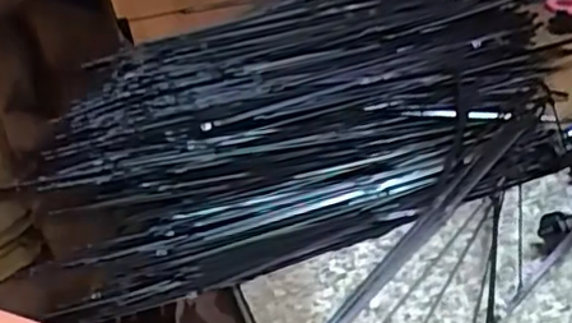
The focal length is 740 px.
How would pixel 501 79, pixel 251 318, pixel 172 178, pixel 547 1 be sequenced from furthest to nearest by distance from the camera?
pixel 547 1, pixel 501 79, pixel 172 178, pixel 251 318

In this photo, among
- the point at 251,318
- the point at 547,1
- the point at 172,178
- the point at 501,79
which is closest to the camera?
the point at 251,318

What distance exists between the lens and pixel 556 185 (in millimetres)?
460

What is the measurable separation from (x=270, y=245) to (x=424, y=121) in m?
0.149

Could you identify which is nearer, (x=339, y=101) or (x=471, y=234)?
(x=471, y=234)

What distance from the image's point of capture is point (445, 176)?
472 mm

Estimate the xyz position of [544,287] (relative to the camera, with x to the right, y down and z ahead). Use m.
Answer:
(0.137, 0.067, 0.394)

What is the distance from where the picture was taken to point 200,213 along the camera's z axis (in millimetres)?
463

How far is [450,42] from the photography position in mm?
569

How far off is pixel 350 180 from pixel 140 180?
0.137 m

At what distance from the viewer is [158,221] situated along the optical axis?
45.9 centimetres

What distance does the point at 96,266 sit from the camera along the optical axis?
438mm

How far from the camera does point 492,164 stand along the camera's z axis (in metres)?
0.466

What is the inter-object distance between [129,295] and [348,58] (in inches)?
9.81

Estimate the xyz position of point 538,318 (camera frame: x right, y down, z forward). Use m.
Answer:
(0.129, 0.080, 0.380)

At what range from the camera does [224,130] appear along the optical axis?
0.498m

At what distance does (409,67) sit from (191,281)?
0.786 ft

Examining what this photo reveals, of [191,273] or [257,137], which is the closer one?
[191,273]

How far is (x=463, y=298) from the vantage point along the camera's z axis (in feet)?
1.300

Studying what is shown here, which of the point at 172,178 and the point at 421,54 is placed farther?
the point at 421,54

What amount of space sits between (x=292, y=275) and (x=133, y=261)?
0.310ft

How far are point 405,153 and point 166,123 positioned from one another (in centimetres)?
17.0

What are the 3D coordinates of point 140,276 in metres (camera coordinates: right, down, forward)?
(-0.084, 0.066, 0.429)
